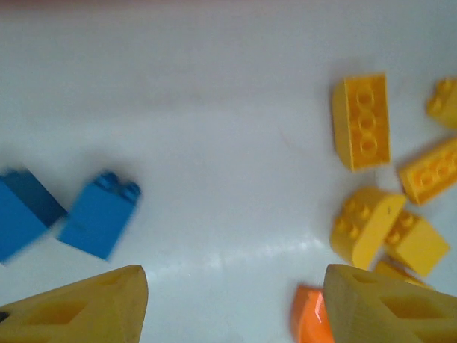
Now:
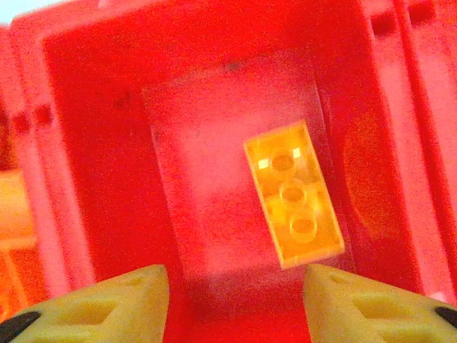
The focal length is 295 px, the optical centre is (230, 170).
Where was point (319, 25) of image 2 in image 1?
out of view
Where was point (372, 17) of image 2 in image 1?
out of view
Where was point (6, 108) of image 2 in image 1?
out of view
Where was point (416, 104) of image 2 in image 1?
out of view
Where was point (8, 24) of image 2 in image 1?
out of view
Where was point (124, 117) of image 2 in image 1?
out of view
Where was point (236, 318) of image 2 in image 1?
out of view
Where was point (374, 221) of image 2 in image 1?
out of view
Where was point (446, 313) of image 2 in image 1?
on the gripper
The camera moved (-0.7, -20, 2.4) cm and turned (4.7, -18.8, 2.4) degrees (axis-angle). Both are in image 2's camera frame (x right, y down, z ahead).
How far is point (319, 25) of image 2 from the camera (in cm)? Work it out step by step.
Same point in image 1: out of view, so can't triangulate
Estimated depth ≈ 12.1 cm
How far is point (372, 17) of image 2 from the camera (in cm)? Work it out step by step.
Same point in image 1: out of view, so can't triangulate
Estimated depth ≈ 8.3 cm
